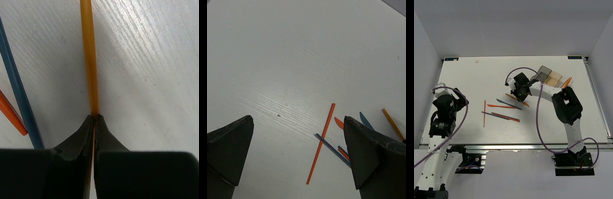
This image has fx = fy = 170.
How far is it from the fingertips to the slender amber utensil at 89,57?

Distance is 52 mm.

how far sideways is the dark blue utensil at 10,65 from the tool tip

62 mm left, more or less.

